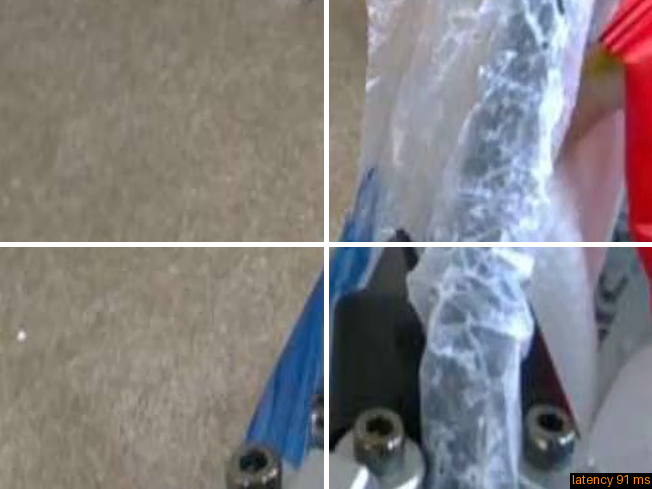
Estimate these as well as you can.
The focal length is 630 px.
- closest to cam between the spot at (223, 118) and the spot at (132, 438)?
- the spot at (132, 438)
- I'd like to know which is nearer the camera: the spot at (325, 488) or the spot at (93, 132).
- the spot at (325, 488)
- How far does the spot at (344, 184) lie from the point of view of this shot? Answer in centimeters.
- 52.3 cm
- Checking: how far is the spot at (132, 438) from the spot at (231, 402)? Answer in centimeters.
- 6.6 cm
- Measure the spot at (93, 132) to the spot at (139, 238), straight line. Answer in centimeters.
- 8.2 cm
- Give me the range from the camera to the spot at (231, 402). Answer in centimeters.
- 43.1 cm
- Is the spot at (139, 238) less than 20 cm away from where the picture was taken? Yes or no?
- no
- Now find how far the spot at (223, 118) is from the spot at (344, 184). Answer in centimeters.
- 10.9 cm
